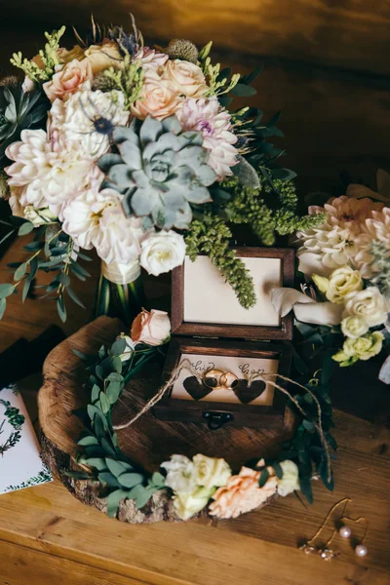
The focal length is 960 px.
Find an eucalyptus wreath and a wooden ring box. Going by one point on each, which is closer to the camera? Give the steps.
Eucalyptus wreath: pixel (147, 484), depth: about 86.3 cm
Wooden ring box: pixel (228, 342), depth: about 95.1 cm
Comparison: 86.3 < 95.1
Closer to the camera: eucalyptus wreath
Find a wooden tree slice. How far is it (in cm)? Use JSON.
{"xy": [139, 434], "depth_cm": 92.7}
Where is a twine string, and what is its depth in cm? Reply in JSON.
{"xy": [252, 377], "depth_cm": 92.0}
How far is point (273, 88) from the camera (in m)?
1.130
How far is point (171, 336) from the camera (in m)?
0.960
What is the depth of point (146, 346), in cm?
98.0
